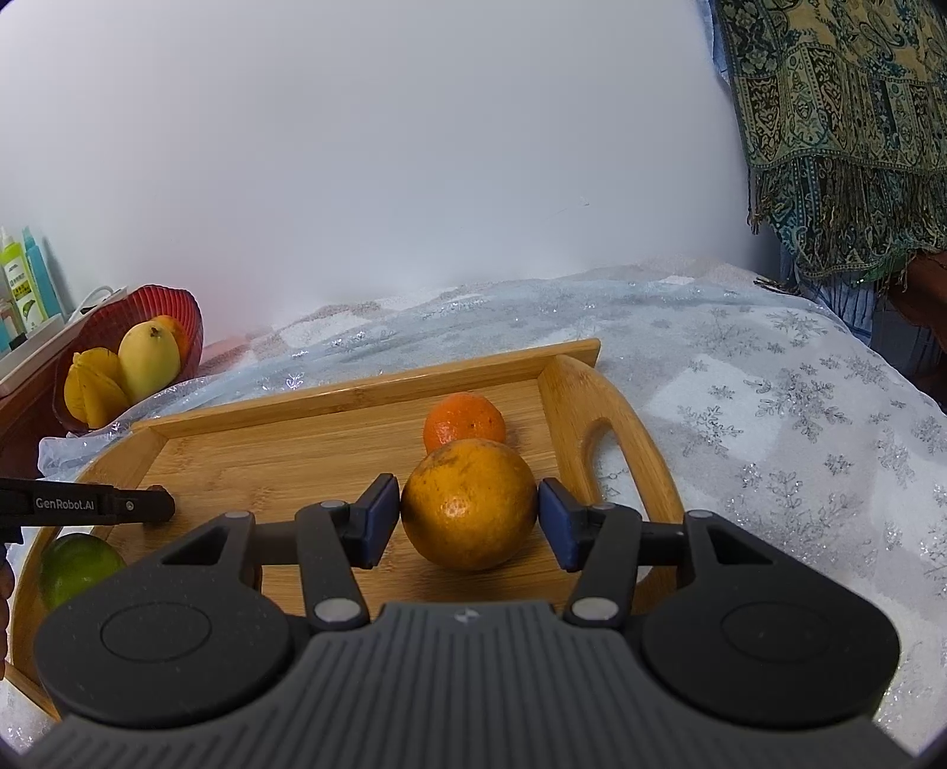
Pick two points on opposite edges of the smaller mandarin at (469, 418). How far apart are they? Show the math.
True size: about 3.7 cm
Edge pixels: (423, 426), (501, 414)
Size in pixels = sqrt((501 - 423)^2 + (426 - 414)^2) = 79 px
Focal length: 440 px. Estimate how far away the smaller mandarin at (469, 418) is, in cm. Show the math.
Distance from the camera = focal length * true size / size in pixels = 440 * 3.7 / 79 = 20.6 cm
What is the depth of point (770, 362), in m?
0.262
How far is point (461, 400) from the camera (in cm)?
20.9
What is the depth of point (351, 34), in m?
0.397
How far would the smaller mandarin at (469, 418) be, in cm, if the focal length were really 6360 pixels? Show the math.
Distance from the camera = focal length * true size / size in pixels = 6360 * 3.7 / 79 = 297.9 cm
